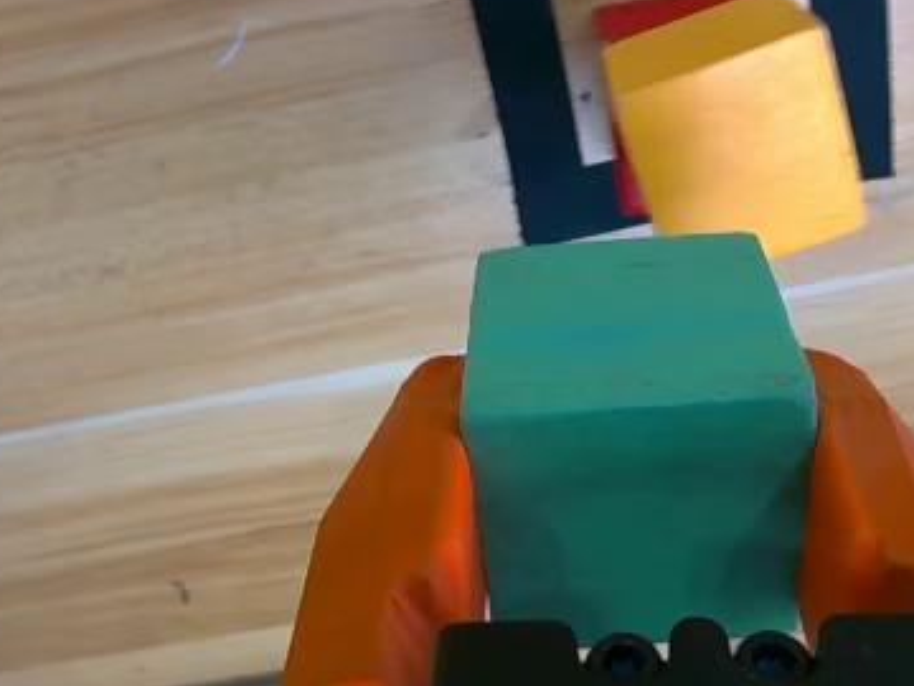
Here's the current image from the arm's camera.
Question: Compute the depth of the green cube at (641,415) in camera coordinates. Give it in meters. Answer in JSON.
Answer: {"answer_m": 0.112}

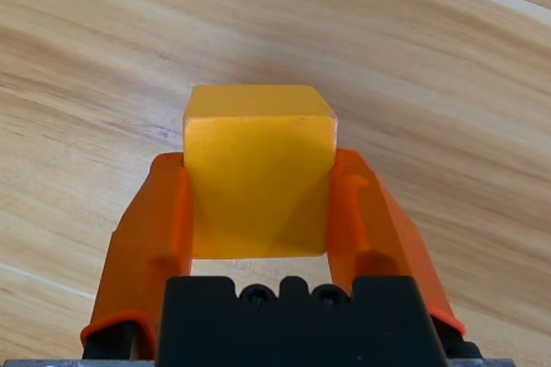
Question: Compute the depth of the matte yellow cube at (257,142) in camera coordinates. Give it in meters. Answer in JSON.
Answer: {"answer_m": 0.133}

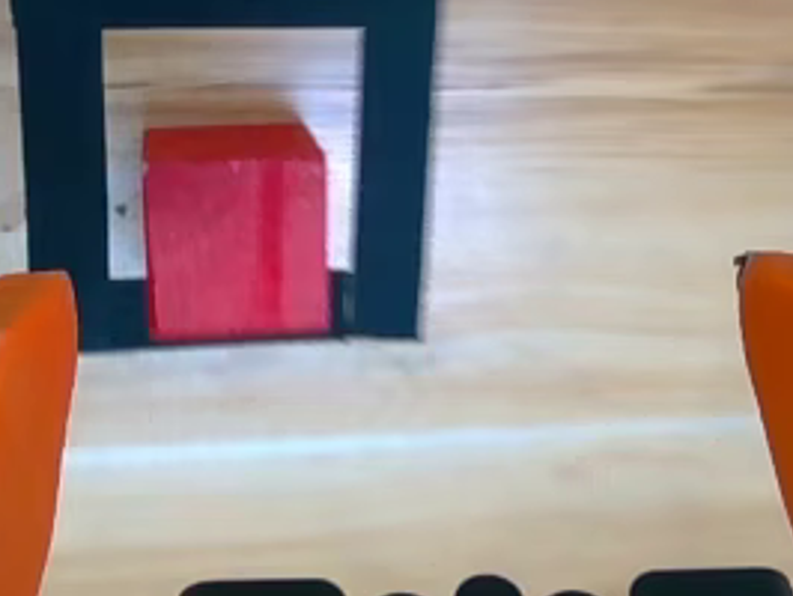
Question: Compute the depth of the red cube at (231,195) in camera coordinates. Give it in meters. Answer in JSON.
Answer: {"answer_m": 0.250}

